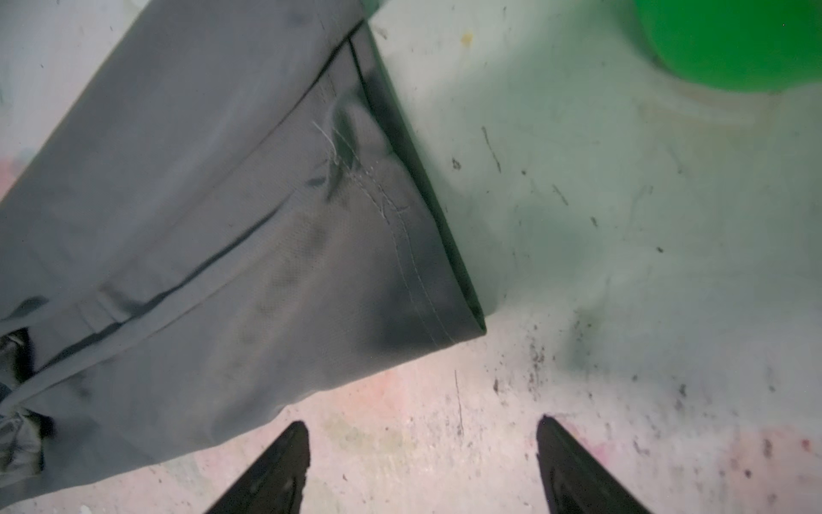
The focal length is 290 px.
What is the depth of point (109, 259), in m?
0.193
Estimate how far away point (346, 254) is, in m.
0.140
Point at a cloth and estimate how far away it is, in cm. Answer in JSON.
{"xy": [229, 266], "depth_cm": 15.8}
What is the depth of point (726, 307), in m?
0.097
